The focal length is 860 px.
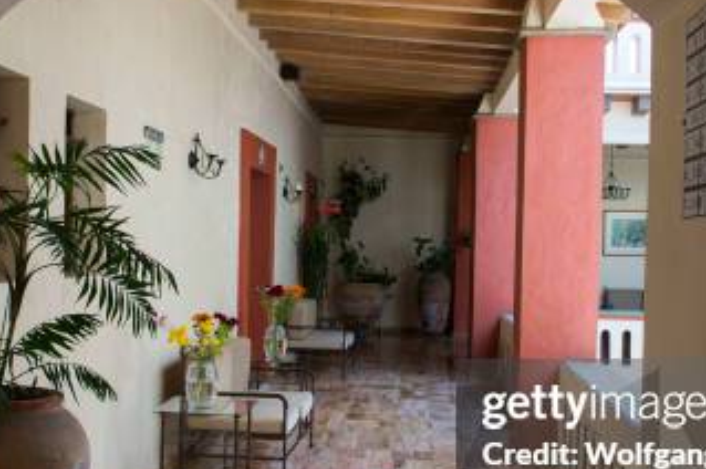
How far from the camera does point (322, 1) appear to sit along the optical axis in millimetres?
5859

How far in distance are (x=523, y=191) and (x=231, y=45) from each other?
99.0 inches

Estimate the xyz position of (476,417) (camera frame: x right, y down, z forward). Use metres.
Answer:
(0.94, 1.39, 6.51)

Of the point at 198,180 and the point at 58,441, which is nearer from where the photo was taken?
the point at 58,441

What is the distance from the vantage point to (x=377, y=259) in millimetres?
12796

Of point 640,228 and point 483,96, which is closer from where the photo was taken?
point 483,96

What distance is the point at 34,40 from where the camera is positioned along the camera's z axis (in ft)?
10.5

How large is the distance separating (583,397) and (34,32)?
114 inches

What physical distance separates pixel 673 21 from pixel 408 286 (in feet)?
36.6

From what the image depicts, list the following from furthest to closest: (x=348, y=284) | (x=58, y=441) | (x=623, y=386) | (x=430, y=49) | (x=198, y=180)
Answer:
(x=348, y=284), (x=430, y=49), (x=198, y=180), (x=623, y=386), (x=58, y=441)

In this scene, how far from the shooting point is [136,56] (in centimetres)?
430

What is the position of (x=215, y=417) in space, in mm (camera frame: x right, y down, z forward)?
(-682, 907, 4233)

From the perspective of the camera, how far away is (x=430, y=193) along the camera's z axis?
12798 mm

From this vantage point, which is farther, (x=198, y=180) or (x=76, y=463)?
(x=198, y=180)

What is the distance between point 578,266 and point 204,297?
96.5 inches

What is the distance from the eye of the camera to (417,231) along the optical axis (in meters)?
12.8

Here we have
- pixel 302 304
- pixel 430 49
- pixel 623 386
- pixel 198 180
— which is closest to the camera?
pixel 623 386

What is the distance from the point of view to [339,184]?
41.9 feet

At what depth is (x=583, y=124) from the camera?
5174 millimetres

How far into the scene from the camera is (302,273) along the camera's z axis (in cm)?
1023

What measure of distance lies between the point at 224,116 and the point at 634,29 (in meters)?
3.55

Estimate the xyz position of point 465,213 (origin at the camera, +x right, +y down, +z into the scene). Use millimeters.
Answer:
(1398, -254, 10785)

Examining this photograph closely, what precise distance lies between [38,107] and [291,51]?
484 cm
